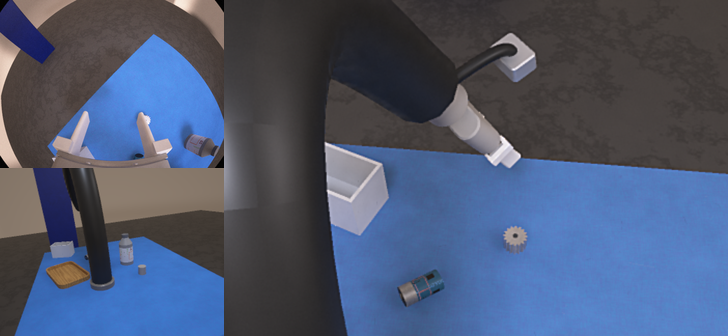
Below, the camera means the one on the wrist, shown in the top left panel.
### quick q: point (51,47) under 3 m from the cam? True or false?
true

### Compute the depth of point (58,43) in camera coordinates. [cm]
Roughly 125.0 cm from the viewpoint.

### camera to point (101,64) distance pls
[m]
That's 0.990 m.

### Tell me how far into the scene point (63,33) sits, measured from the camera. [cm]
Roughly 131.9 cm from the viewpoint.

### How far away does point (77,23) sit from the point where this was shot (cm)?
Point (77,23) sits about 136.0 cm away.

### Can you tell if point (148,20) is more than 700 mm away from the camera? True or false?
true

